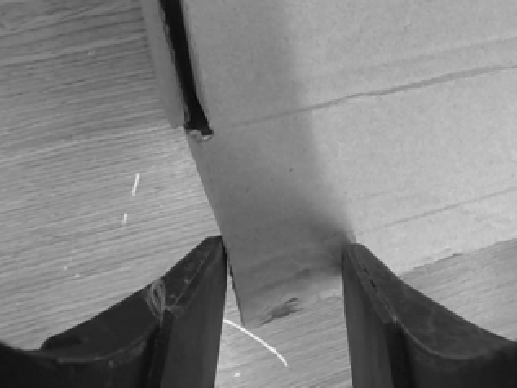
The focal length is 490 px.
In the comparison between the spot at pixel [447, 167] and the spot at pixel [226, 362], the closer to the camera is the spot at pixel [447, 167].
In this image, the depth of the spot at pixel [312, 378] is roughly 30.6 centimetres.
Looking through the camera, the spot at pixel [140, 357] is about 6.6 centimetres away.
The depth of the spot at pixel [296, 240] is 14.2 centimetres.
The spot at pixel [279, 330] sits 28.0 centimetres from the camera.
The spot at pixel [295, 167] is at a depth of 13.4 centimetres.
